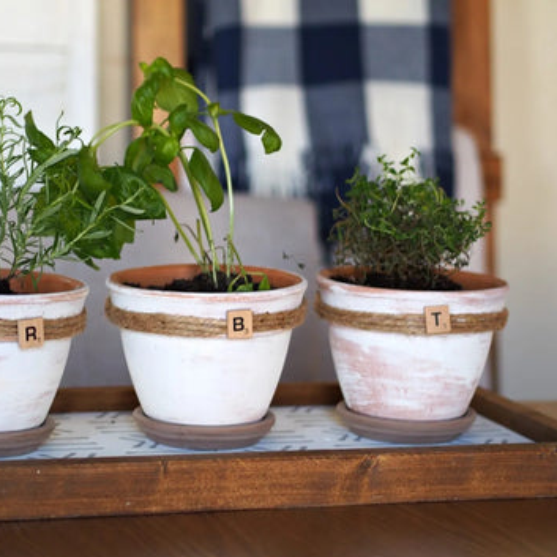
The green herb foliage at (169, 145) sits 106.6 cm from the camera.
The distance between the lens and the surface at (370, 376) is 114.0 cm.
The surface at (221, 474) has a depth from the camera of 103.0 cm.
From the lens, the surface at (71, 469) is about 100.5 cm away.
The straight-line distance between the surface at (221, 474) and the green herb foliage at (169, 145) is 22.5 cm.
